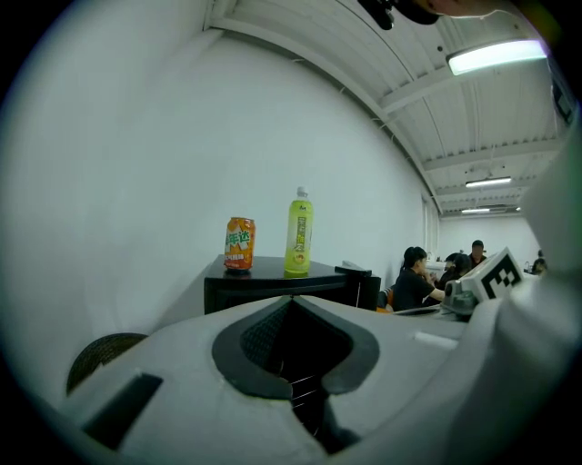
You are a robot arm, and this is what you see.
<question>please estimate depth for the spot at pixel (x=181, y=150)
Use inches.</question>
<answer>18.3 in</answer>
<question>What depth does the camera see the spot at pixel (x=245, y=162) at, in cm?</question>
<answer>62.1 cm</answer>
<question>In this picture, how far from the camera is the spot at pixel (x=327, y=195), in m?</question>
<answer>0.882 m</answer>
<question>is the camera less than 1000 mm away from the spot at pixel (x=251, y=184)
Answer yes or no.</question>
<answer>yes</answer>
